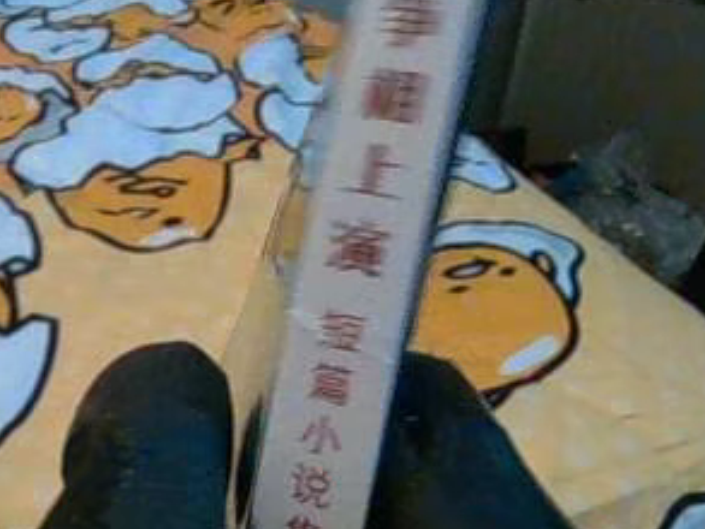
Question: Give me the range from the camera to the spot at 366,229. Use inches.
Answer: 2.8 in or so.

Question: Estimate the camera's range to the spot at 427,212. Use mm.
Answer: Looks like 72 mm.

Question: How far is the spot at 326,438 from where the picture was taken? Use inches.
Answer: I'd say 2.8 in.

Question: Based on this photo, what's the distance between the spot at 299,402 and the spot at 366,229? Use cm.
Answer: 1.4 cm or so.

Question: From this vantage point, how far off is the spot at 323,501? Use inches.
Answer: Roughly 2.8 in from the viewpoint.

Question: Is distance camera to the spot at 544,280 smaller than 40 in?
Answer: yes

